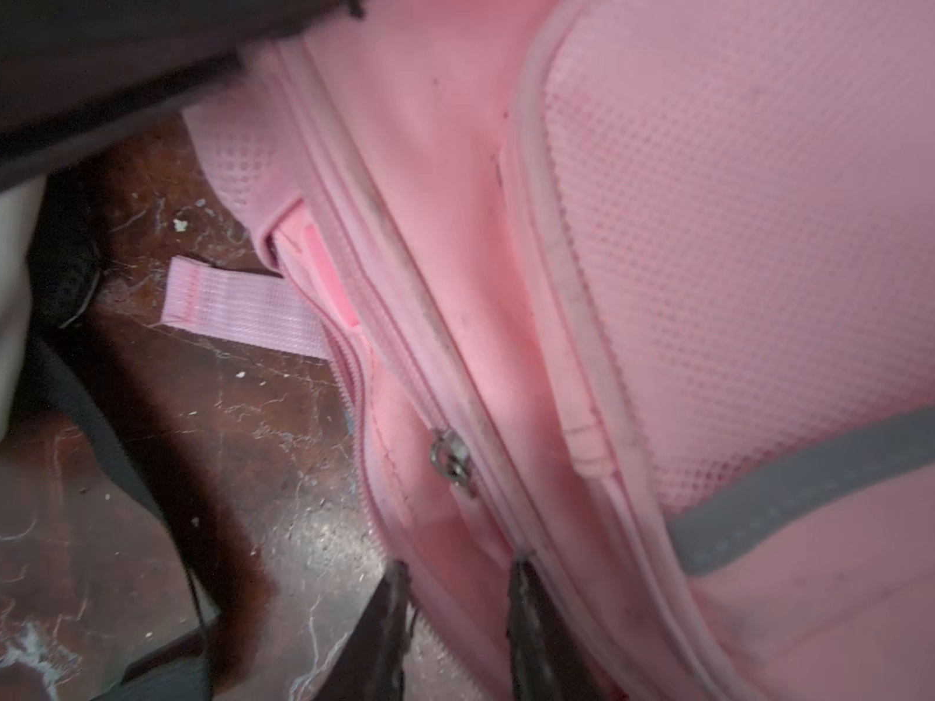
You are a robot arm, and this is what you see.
**Question:** Pick whichever of the pink backpack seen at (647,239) and the short pink webbing strap is closer to the fingertips.
**Answer:** The pink backpack.

**Question:** How much must you move, and which ways, to put your fingers on the smooth grey reflective strip? Roughly is fine. Say it as you would aloud.
**Answer:** Three inches to the right, one inch up, zero inches back.

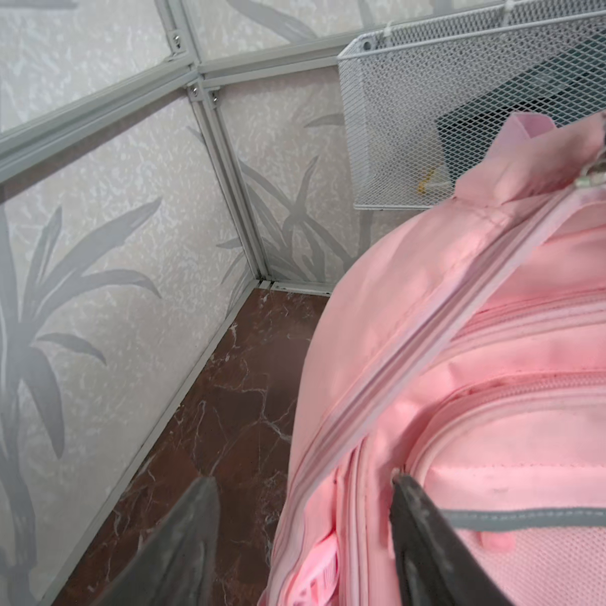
**Question:** How much must you move, and which ways, to put your fingers on the pink backpack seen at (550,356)? Roughly is fine. Say it as you would aloud.
**Answer:** Four inches to the right, zero inches up, two inches forward.

